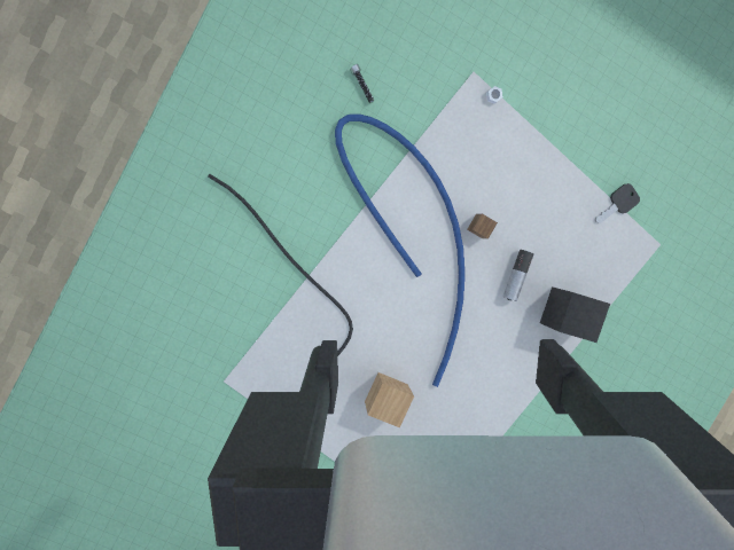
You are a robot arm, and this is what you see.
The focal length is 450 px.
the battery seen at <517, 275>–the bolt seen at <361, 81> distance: 236 millimetres.
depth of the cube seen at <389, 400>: 420 millimetres.
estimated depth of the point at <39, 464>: 430 millimetres.
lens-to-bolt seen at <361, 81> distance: 415 millimetres.
